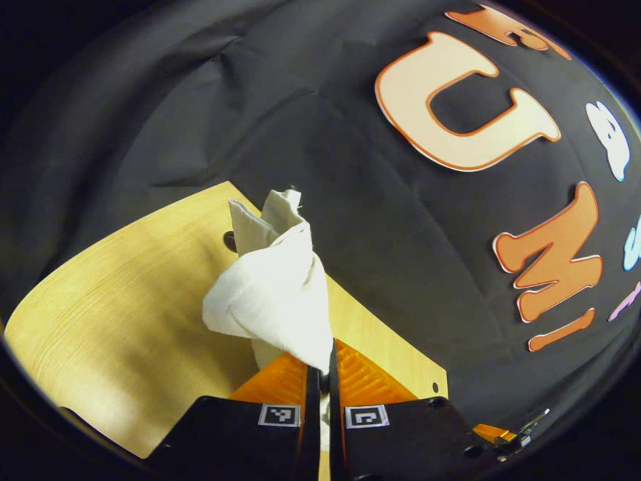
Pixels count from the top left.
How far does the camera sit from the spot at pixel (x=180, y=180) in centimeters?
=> 44.6
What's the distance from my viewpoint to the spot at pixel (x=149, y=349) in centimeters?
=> 20.7
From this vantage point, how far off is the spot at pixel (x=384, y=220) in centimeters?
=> 49.4
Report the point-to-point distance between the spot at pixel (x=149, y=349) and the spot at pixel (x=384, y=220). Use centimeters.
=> 51.0
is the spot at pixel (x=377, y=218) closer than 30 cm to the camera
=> No.
